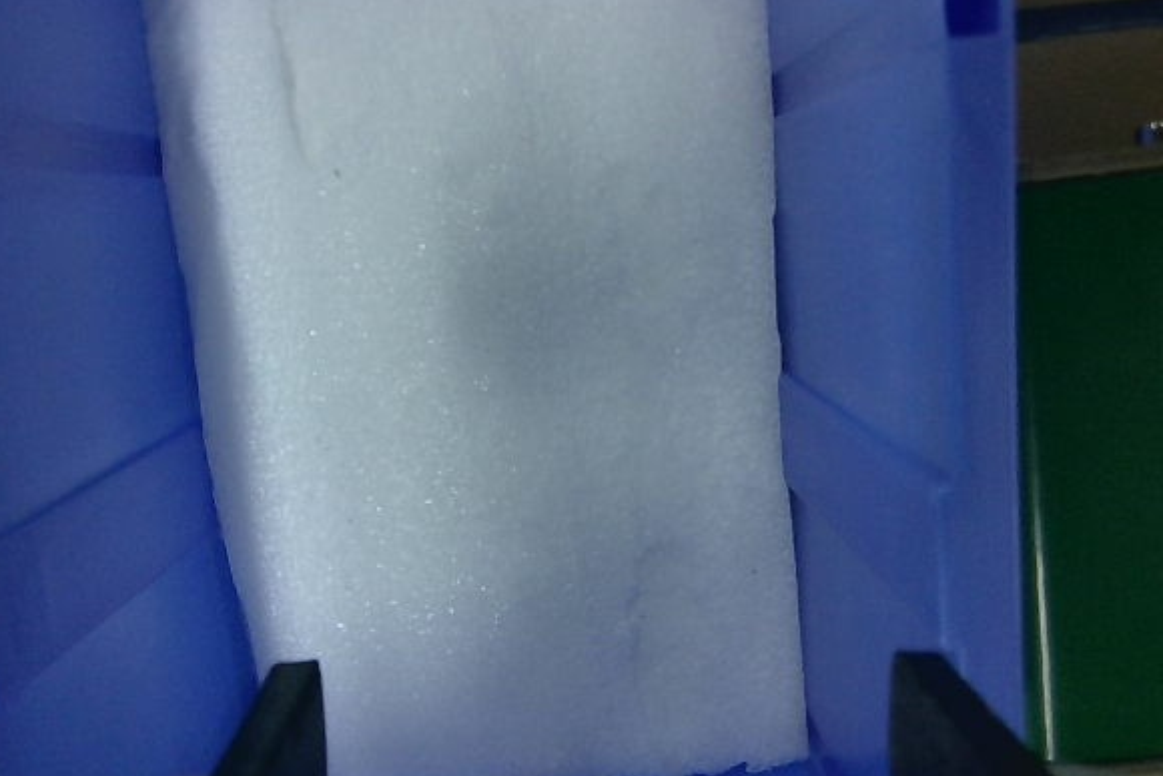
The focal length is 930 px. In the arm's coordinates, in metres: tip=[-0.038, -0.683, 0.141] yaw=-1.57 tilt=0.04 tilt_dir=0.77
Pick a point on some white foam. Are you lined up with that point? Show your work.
White foam: pixel (470, 137)
Spot straight below the gripper: (583, 510)
Error right in the picture ≈ -0.031 m
Error up in the picture ≈ 0.108 m
Picture right, in the arm's axes = (cos(yaw), sin(yaw)) = (cos(-1.57), sin(-1.57)) = (0.001, -1.000)
Picture up, in the arm's axes = (-sin(yaw), cos(yaw)) = (1.000, 0.001)
Move = error right × picture right + error up × picture up = -0.031 × (0.001, -1.000) + 0.108 × (1.000, 0.001) = (0.108, 0.031) m
New position = tip + move = (-0.038, -0.683) + (0.108, 0.031) = (0.070, -0.652) m
Length of the move = √(0.108² + 0.031²) = 0.112 m
Lined up (within 0.02 m)? 0.112 ≥ 0.02, so no
